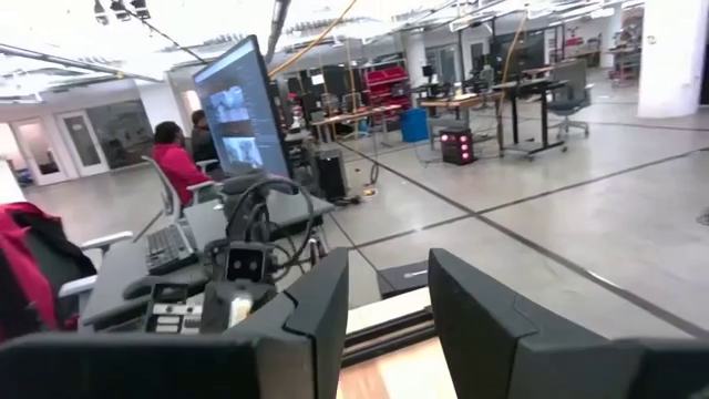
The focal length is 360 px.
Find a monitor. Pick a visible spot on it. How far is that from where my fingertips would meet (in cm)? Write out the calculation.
Where the fingertips would meet: at (389, 263), depth ≈ 10.9 cm
Monitor: at (239, 109), depth ≈ 111.1 cm
Forward = object depth - fingertip depth = 111.1 - 10.9 = 100.2 cm
Right of the fingertips ≈ -36.5 cm
Down from the fingertips ≈ -30.5 cm
Total distance = √(forward² + right² + down²) = √(100.2² + (-36.5)² + (-30.5)²) = 110.9 cm
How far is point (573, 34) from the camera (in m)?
5.709
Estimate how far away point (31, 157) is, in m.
4.994
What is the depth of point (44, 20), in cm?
401.3
